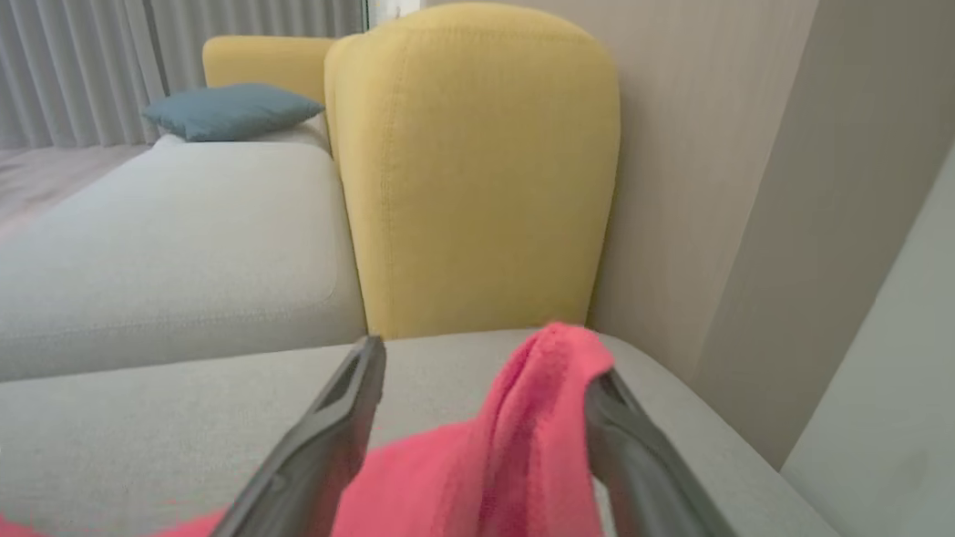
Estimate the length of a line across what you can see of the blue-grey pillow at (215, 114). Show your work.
True size ≈ 53.0 cm
Edge pixels: (156, 123), (314, 101)
Size in pixels = √((314 − 156)² + (123 − 101)²) = 160 px
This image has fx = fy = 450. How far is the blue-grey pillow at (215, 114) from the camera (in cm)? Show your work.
Depth = focal length × true size / size in pixels = 450 × 53.0 / 160 = 149.1 cm
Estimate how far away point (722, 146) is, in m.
0.425
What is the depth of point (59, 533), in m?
0.243
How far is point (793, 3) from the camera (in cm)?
34.2
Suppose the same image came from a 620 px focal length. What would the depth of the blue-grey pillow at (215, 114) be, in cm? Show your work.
Depth = focal length × true size / size in pixels = 620 × 53.0 / 160 = 205.4 cm
